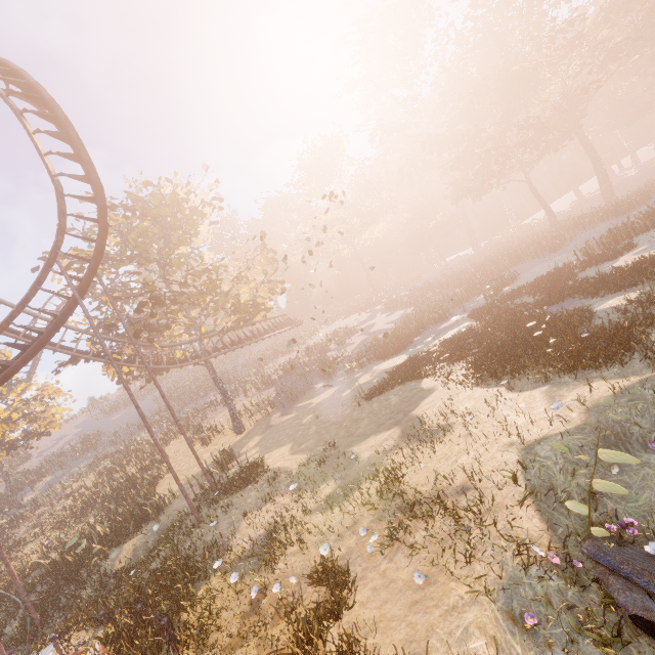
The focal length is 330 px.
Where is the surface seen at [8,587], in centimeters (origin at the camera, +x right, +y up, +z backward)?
(-1570, -1282, -1612)

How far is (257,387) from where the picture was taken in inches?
1339

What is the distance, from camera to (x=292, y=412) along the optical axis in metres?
24.4

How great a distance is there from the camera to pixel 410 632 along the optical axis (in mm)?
5133

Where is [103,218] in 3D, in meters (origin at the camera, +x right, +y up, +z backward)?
(-9.38, 4.57, -13.73)

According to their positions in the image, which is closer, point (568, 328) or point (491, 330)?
point (568, 328)

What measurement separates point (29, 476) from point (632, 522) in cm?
5377

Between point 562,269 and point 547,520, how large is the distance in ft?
65.2

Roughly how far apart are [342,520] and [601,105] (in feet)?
249

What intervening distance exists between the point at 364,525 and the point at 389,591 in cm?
186

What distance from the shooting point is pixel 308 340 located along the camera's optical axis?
50.0 metres

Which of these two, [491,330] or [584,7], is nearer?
[491,330]

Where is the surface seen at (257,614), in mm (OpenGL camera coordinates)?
(-1584, -6485, -7398)

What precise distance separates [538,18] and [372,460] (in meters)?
55.3

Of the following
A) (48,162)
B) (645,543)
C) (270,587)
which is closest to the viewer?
(645,543)

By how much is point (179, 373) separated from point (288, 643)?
231 ft

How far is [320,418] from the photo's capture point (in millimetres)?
18516

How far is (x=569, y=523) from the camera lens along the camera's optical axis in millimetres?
5574

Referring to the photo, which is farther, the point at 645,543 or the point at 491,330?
the point at 491,330

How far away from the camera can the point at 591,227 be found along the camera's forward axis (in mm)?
34125

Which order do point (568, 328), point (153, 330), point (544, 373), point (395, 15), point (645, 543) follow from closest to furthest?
1. point (645, 543)
2. point (544, 373)
3. point (568, 328)
4. point (153, 330)
5. point (395, 15)

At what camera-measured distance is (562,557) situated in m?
5.16

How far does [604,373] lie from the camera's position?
771 centimetres
